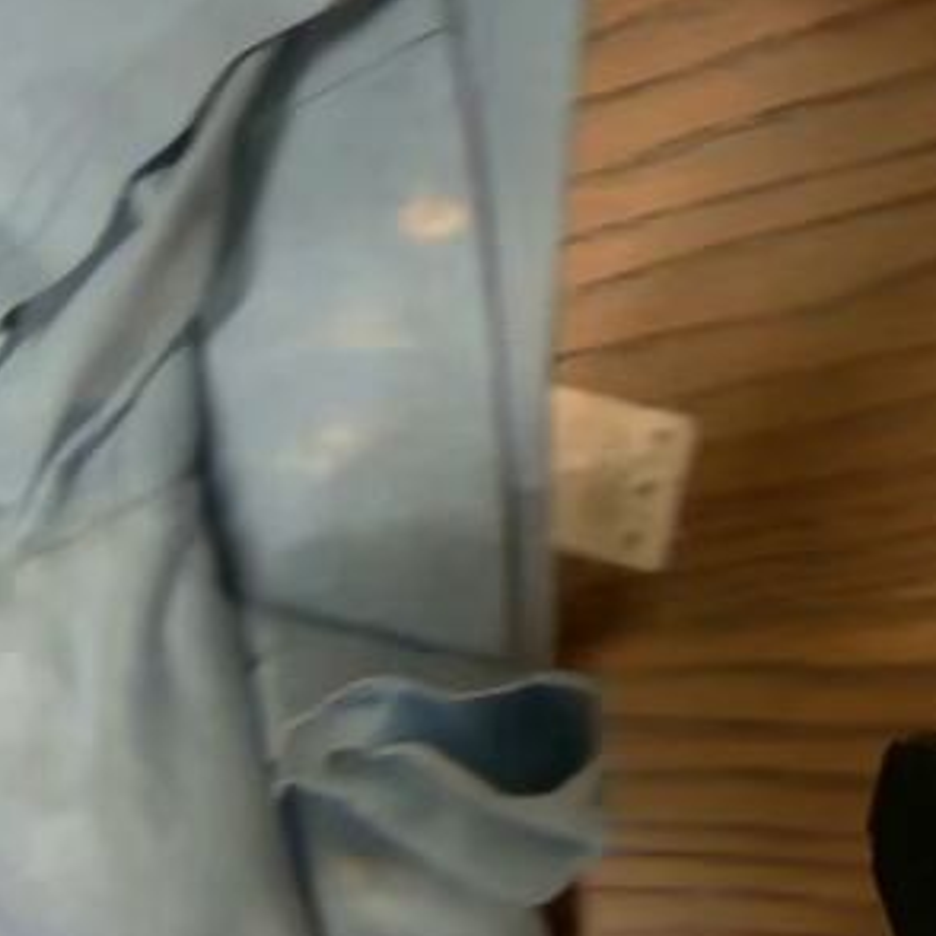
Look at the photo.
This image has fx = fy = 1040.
The small white tag has a width of 21 mm.
Along the camera's viewing axis, the small white tag is 169 mm out.
